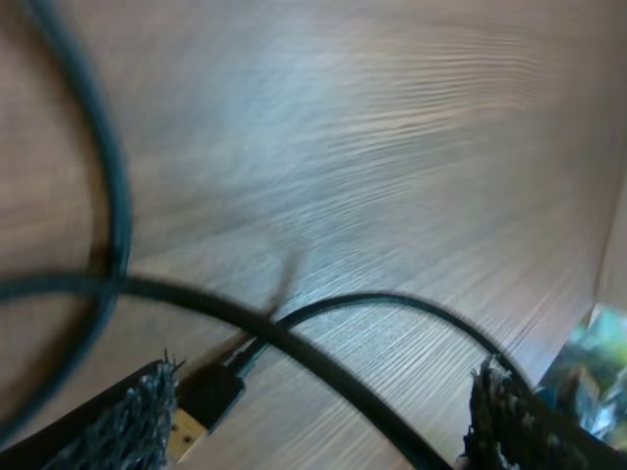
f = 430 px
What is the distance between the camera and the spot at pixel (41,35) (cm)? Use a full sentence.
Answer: In camera coordinates, the spot at pixel (41,35) has a depth of 9.8 cm.
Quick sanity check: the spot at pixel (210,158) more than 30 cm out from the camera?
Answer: No
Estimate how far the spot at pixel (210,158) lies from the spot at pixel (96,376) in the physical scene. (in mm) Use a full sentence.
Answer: The distance separating the spot at pixel (96,376) and the spot at pixel (210,158) is roughly 73 mm.
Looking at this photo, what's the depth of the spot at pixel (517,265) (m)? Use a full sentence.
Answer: The camera is separated from the spot at pixel (517,265) by 0.380 m.
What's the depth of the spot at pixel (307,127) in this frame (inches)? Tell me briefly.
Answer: The depth of the spot at pixel (307,127) is 6.3 in.
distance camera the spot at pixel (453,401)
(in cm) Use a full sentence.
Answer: The camera is separated from the spot at pixel (453,401) by 34.8 cm.
